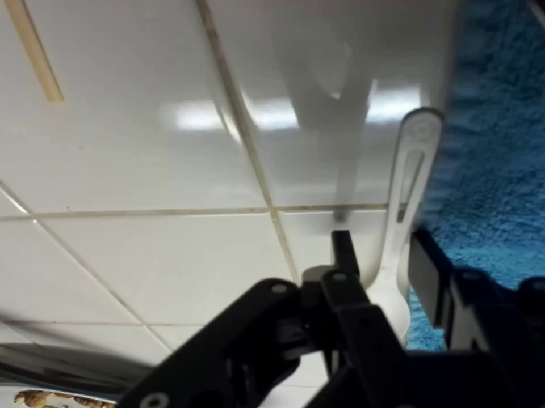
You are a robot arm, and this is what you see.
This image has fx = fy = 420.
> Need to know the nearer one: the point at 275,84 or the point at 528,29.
the point at 528,29
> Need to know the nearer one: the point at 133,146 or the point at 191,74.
the point at 191,74
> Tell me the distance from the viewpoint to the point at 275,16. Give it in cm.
10.5 centimetres
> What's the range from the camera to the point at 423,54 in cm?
10.6 centimetres
